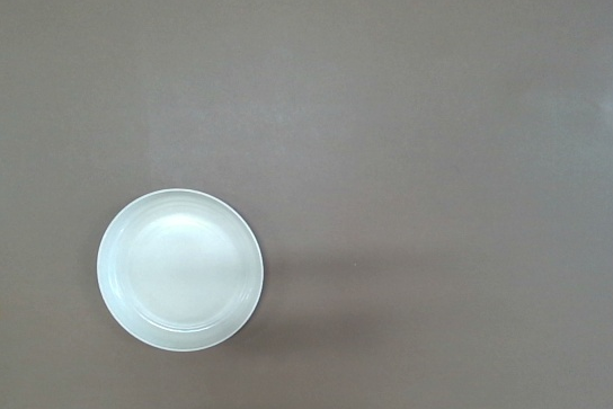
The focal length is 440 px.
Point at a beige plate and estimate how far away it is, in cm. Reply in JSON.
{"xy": [180, 269], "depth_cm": 53.9}
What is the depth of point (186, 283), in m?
0.542
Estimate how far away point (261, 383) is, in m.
0.572
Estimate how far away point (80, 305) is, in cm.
55.1
